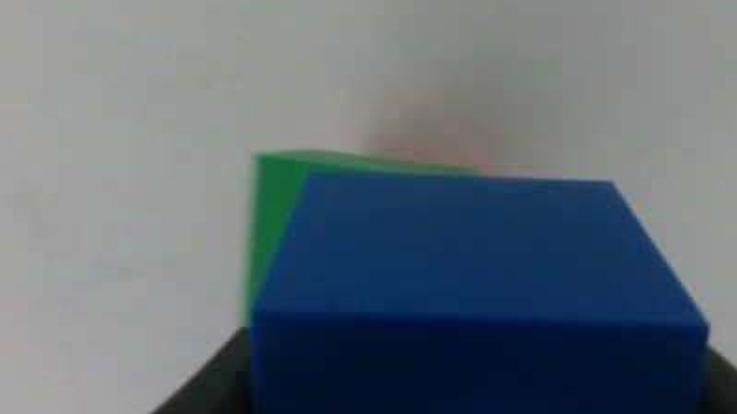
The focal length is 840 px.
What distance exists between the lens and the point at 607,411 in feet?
0.31

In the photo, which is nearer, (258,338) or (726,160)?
(258,338)

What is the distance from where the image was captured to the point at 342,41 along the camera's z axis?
289 millimetres

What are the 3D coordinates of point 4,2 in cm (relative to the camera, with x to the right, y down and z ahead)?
(-13.1, -7.4, 30.8)

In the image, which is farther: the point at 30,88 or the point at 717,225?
the point at 30,88

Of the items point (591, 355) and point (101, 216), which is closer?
point (591, 355)

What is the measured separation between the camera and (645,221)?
0.907 feet

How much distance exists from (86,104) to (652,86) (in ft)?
0.65

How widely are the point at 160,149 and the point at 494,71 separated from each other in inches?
4.77

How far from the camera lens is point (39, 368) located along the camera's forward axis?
12.36 inches

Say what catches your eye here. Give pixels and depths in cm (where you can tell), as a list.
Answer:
- green cube [277, 216]
- blue cube [481, 338]: 9.4 cm

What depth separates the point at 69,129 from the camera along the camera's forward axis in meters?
0.31

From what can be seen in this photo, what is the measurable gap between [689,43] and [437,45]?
8.3cm

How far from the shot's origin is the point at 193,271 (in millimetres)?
303

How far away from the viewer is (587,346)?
94mm

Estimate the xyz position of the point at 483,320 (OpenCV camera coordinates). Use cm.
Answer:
(1.3, 1.3, 9.3)

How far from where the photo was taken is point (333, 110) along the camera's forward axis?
291mm

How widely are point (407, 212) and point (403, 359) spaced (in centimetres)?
3.6
